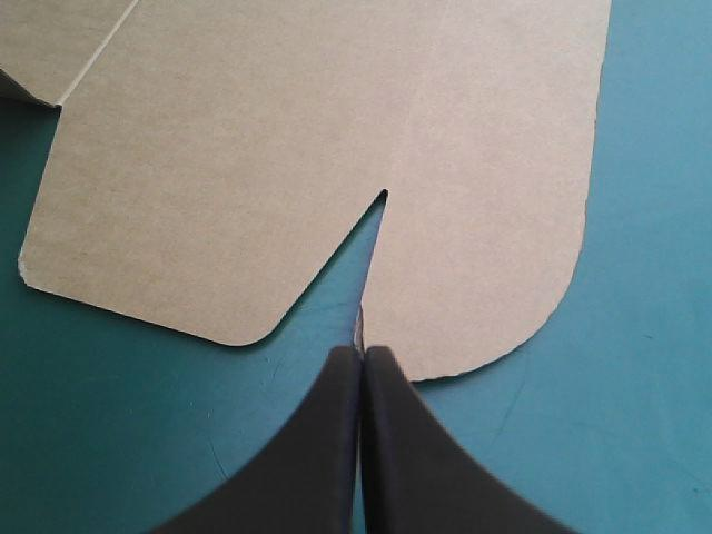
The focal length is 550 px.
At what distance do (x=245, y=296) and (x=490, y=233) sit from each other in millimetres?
120

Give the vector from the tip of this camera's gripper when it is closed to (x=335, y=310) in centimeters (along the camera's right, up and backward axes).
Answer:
(-1.0, 0.1, -12.3)

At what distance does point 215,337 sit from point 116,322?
0.140ft

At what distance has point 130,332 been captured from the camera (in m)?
0.235

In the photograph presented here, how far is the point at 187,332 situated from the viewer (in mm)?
237

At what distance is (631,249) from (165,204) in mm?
227

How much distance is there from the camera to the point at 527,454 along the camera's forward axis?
224mm

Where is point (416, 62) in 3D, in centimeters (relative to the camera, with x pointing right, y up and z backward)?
(3.5, 10.1, -31.4)

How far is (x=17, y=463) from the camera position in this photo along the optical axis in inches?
8.25

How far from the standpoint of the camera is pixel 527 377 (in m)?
0.239

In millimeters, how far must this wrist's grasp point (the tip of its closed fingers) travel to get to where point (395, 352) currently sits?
117

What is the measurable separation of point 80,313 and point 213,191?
3.12 inches

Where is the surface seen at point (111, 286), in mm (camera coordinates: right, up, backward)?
(-107, -20, -244)

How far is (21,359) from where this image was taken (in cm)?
22.7

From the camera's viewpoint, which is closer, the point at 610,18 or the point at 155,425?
the point at 155,425

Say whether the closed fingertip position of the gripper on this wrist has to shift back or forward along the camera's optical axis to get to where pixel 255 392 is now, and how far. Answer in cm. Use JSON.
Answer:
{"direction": "forward", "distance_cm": 10.6}

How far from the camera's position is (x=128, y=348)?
23.2cm

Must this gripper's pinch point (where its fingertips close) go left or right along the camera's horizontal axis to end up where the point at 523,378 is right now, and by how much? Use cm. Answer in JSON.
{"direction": "right", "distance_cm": 7.1}

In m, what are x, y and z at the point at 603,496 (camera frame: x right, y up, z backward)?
(0.098, -0.101, -0.219)

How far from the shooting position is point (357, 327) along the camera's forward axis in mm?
241

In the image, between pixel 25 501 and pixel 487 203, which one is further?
pixel 487 203

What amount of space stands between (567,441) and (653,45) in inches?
9.82

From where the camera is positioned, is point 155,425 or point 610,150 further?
point 610,150

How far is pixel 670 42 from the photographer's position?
0.340 m
